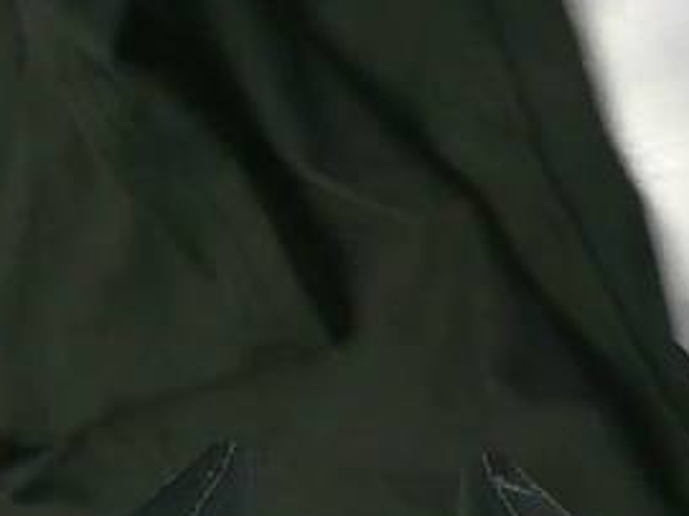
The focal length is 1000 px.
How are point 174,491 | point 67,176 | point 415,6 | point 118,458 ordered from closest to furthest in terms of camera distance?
point 174,491, point 415,6, point 67,176, point 118,458

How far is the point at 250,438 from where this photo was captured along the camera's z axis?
0.256 meters

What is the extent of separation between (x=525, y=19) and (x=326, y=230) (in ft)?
0.201

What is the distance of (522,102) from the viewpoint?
0.207 m

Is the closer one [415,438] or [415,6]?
[415,6]

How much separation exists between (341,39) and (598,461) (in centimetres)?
11.4

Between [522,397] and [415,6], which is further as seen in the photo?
[522,397]

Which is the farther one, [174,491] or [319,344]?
[319,344]

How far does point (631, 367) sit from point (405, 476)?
6.4cm

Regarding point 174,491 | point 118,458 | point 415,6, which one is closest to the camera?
point 174,491

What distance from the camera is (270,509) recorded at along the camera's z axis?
0.873 ft

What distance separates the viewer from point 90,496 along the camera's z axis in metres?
0.279

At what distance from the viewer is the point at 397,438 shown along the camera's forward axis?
0.804ft

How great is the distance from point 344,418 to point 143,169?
0.080 m

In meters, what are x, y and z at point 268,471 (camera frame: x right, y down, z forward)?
(-0.020, 0.056, 0.260)

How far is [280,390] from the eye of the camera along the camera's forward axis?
246mm

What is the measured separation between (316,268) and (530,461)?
0.071m

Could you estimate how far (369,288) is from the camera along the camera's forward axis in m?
0.228

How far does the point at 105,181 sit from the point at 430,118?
0.074m

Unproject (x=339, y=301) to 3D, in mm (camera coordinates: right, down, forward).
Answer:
(-1, 10, 230)

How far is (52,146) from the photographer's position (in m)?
0.230

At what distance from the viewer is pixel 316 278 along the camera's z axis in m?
0.224

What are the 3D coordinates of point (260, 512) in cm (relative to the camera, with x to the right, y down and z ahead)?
(-2.3, 6.9, 26.8)
